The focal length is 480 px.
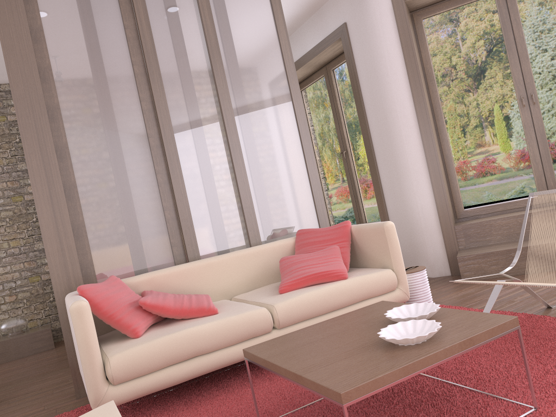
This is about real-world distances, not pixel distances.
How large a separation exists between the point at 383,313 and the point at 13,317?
5025 millimetres

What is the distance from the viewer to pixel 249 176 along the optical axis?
13.6 feet

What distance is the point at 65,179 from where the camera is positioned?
358 centimetres

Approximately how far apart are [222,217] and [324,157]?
3.13 m

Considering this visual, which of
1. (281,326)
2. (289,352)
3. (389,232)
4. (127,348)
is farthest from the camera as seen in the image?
(389,232)

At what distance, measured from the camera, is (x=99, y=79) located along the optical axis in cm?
377

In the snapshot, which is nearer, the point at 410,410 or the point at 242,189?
the point at 410,410

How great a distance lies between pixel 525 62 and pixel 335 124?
94.3 inches

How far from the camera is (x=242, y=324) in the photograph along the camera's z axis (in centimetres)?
286

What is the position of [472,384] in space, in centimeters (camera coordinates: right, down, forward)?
(90, 82, 224)

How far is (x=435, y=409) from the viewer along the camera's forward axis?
6.77ft

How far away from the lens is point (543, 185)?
186 inches

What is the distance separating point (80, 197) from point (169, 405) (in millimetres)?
1697

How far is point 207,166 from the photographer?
13.2 feet

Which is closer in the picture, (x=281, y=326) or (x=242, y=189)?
(x=281, y=326)

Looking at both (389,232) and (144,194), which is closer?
(389,232)

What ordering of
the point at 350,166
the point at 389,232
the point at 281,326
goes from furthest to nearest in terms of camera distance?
the point at 350,166, the point at 389,232, the point at 281,326

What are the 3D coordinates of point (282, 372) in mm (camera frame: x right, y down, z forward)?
(18, 646, 1899)

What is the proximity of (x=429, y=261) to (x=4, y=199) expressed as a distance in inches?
195

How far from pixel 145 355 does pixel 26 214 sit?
411cm

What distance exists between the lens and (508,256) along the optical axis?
423cm

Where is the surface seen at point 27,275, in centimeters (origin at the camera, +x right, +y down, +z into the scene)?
(-303, 81, 583)

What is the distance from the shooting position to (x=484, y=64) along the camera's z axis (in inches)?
192
